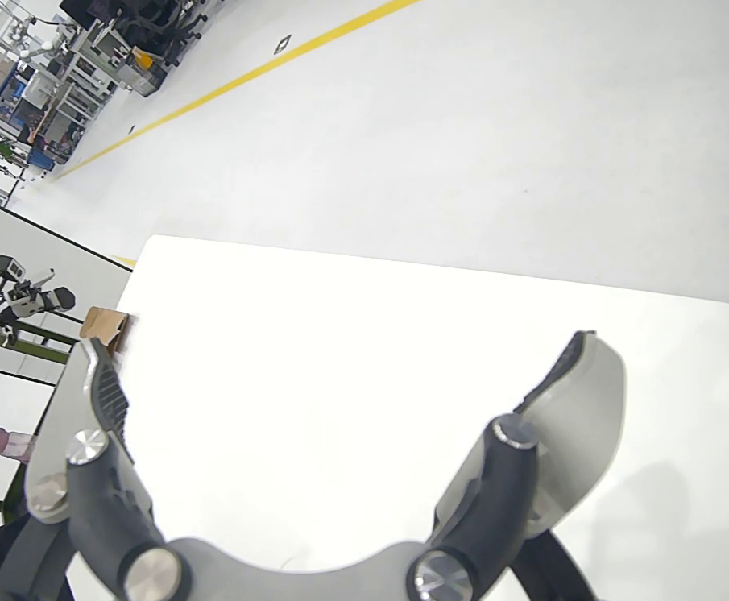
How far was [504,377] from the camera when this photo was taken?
287 mm

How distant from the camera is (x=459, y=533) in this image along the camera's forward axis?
64 millimetres

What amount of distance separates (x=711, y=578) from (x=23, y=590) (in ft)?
0.938

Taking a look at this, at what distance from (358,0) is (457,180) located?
1.525 meters

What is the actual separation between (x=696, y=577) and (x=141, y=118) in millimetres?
4458

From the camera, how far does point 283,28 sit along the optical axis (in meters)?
2.428

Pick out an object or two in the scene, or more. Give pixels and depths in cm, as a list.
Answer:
- carton [106,325]: 67.8 cm

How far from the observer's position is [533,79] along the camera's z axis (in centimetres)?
117.9

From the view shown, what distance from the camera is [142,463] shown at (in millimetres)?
505

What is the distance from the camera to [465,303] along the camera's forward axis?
32.5 centimetres

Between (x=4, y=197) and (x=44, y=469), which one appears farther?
(x=4, y=197)

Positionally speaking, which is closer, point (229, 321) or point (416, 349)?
point (416, 349)

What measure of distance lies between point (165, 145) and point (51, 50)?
2.857 m

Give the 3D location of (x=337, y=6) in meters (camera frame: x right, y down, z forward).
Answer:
(-0.148, -1.677, 2.145)

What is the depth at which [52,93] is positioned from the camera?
4178mm

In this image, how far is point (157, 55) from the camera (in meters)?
3.404

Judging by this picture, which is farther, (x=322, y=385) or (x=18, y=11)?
(x=18, y=11)

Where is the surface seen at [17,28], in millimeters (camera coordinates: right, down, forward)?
(-4149, -3312, 3921)
